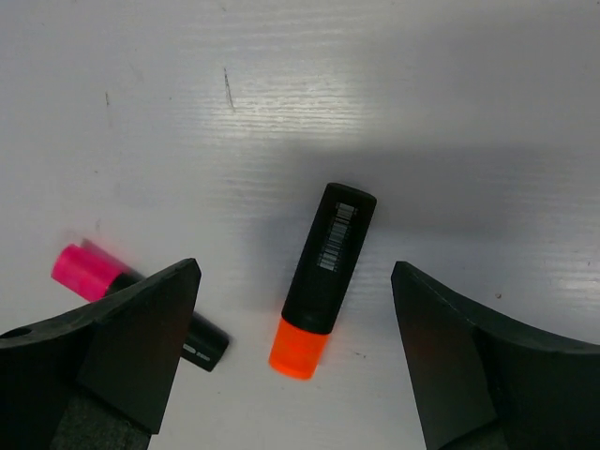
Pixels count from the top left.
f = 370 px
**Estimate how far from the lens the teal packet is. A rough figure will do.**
No teal packet in this image.

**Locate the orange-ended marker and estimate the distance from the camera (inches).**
(x=321, y=279), 7 inches

